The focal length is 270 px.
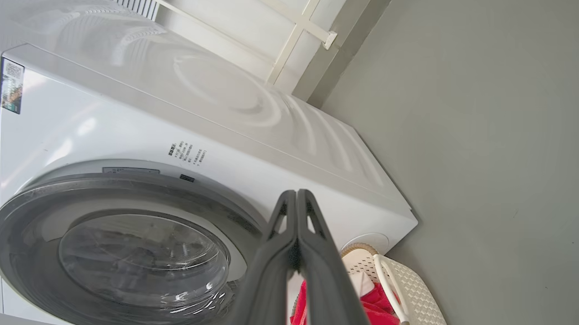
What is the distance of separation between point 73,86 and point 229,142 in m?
0.21

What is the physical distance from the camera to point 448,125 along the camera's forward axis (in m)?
0.59

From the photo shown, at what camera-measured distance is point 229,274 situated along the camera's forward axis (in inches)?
21.26

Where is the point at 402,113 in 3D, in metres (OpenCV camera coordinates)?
(0.312, -0.137, 0.744)

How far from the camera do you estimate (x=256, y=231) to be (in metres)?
0.45

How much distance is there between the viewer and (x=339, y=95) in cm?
111.8

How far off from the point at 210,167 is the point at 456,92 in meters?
0.56

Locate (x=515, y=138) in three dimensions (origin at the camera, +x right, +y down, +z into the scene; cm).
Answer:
(38.6, -4.1, 45.5)

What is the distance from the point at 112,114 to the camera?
35.2cm

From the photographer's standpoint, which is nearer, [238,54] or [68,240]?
[68,240]

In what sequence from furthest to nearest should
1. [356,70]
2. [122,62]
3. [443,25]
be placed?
[356,70], [443,25], [122,62]

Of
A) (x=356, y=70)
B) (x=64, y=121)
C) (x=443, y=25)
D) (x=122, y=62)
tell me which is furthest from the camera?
(x=356, y=70)

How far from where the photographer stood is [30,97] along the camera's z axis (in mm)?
327

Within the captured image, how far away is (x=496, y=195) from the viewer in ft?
1.49

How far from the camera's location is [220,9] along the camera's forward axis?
1111 mm

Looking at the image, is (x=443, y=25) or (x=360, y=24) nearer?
(x=443, y=25)

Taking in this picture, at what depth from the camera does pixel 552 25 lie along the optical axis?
1.498ft

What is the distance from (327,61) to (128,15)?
2.524 feet

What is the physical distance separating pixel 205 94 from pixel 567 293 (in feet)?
1.99

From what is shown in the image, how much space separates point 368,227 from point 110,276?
21.67 inches

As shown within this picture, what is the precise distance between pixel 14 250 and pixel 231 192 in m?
0.35

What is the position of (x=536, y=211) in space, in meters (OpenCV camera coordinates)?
(0.364, 0.073, 0.394)

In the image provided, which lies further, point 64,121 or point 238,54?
point 238,54
